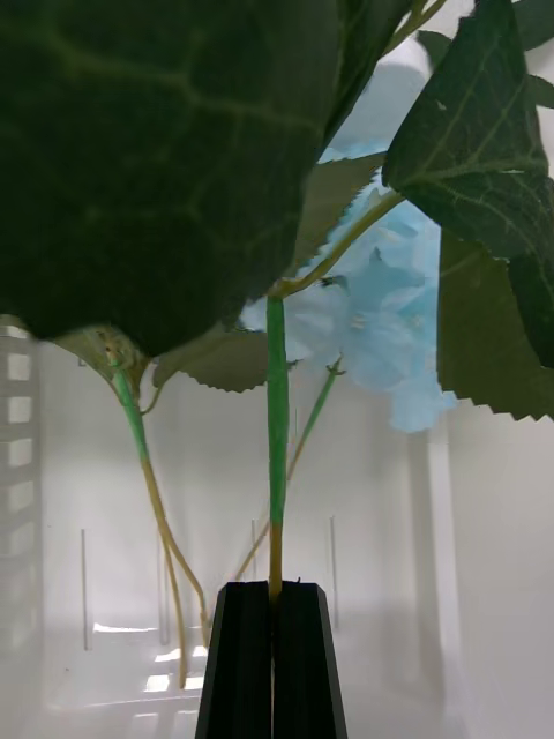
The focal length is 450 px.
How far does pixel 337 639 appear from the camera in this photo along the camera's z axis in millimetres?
288

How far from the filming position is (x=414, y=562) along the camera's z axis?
0.292 metres

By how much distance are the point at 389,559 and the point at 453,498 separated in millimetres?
60

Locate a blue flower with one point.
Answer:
(380, 312)

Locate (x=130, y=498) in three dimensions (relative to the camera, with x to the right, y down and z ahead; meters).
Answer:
(-0.093, 0.083, 0.292)

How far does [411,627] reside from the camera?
289 millimetres

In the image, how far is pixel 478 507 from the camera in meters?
0.307

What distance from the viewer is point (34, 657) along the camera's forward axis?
270 mm

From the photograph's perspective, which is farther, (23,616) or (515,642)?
(515,642)

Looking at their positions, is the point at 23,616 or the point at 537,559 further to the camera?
the point at 537,559

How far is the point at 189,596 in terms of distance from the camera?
288mm

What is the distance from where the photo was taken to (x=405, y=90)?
0.726 feet

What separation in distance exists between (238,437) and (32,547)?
0.143 m

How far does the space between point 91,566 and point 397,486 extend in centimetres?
20.4

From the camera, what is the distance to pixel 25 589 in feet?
0.873

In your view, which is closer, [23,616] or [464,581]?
[23,616]

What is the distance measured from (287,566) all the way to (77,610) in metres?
0.136

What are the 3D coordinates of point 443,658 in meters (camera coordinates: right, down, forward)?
(0.100, 0.171, 0.265)
